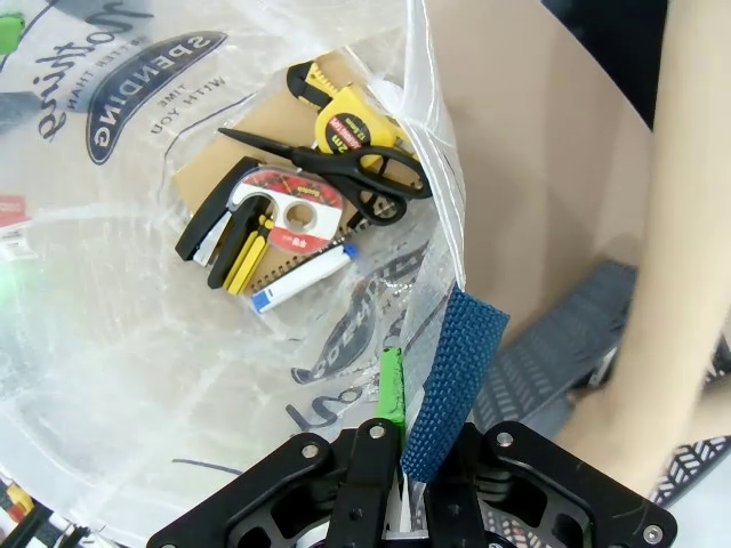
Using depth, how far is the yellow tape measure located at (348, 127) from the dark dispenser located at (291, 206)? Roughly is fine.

75 millimetres.

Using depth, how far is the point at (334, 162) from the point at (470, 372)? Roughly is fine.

236 millimetres.

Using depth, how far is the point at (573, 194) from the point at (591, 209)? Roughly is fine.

24 millimetres.

